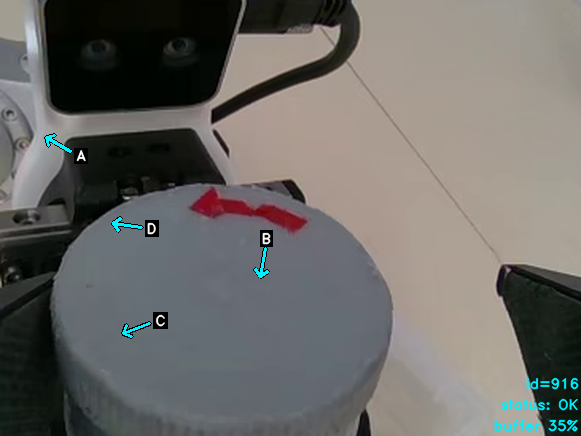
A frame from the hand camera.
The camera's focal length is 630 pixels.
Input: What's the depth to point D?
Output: 0.095 m
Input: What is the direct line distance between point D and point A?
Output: 0.076 m
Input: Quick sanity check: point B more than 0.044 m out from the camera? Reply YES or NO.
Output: YES
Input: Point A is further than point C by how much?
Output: 0.080 m
